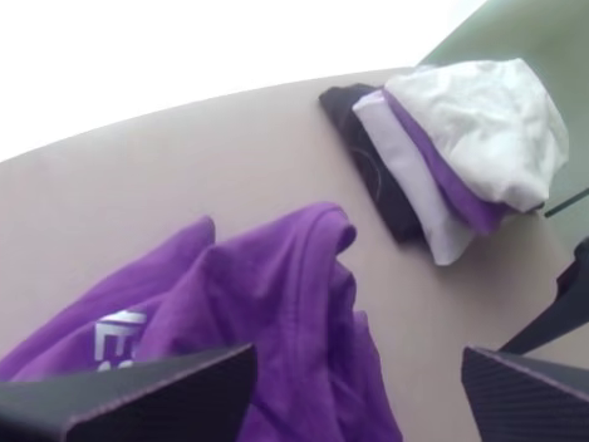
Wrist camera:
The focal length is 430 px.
* **3D dist the spot at pixel (564, 300) to the t-shirt located at (289, 301) (cm):** 13.8
* **3D dist the spot at pixel (402, 240) to the spot at pixel (545, 333) (cm):** 22.7
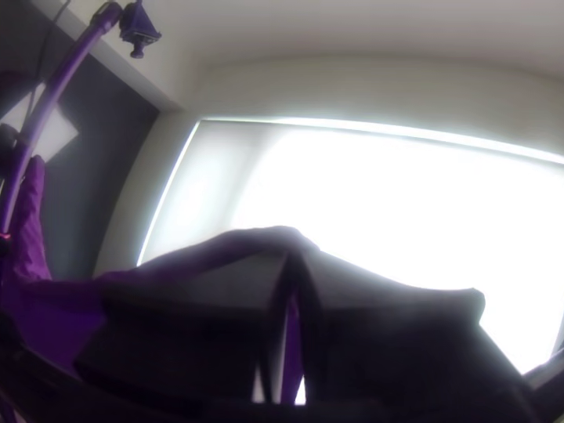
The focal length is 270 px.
* **3D dist the spot at pixel (167, 236) to the spot at pixel (83, 261) (cm):** 91.8
* **3D dist the spot at pixel (181, 124) to the spot at pixel (204, 53) (cm):** 50.5
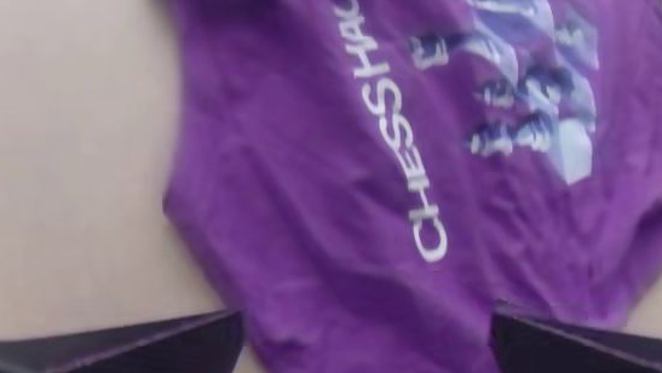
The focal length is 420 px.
* **3D dist the shirt located at (298, 172) to the spot at pixel (465, 344) (cm):** 14.7
* **3D dist the spot at pixel (660, 99) to the spot at pixel (241, 24) (cm):** 44.6
